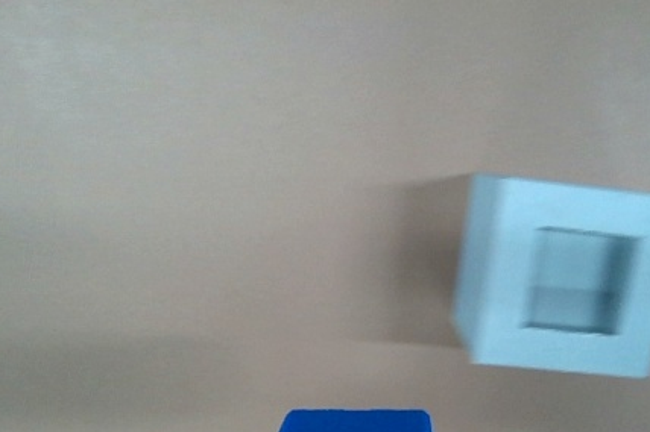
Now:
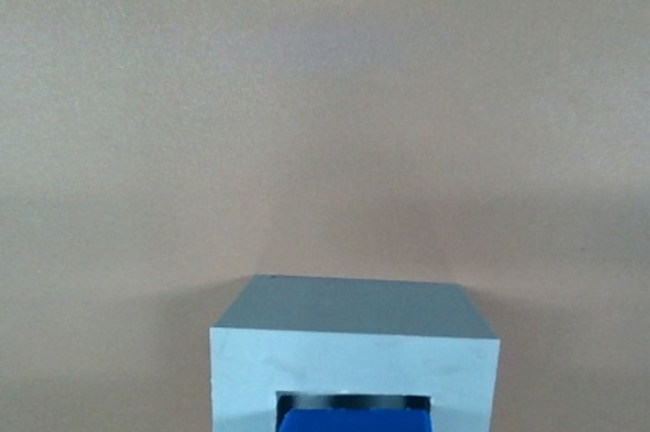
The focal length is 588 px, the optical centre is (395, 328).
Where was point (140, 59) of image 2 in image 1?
[413, 6]
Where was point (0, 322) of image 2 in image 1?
[279, 197]
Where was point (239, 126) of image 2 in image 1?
[475, 60]
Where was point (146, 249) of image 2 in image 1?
[395, 148]
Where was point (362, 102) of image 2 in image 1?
[564, 47]
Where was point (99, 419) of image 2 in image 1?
[338, 279]
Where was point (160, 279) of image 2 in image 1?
[401, 172]
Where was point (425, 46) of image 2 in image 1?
[613, 9]
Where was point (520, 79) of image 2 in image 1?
out of view
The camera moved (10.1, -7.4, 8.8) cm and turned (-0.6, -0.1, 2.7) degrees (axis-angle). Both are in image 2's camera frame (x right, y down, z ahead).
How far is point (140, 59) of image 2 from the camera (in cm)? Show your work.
Same point in image 1: (413, 6)
Lens distortion: small
Corrected for the turn = (413, 6) rotated by (0.6, 0.1, -2.7) degrees = (399, -3)
Parallax in x = 399 − 140 = 259 px
Pixels from centre = 399 − 395 = 4 px
Depth = (focal length × move right − pixels from centre × move ahead) ÷ parallax = (588 × 10.1 − 4 × 8.8) ÷ 259 = (5938.8 − 35.2) ÷ 259 = 5903.6 ÷ 259 = 22.8 cm
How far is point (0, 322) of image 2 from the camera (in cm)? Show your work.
Same point in image 1: (279, 197)
Lens distortion: small
Corrected for the turn = (279, 197) rotated by (0.6, 0.1, -2.7) degrees = (274, 196)
Parallax in x = 274 − 0 = 274 px
Pixels from centre = 274 − 395 = -121 px
Depth = (focal length × move right − pixels from centre × move ahead) ÷ parallax = (588 × 10.1 − (-121) × 8.8) ÷ 274 = (5938.8 − (-1064.8)) ÷ 274 = 7003.6 ÷ 274 = 25.6 cm
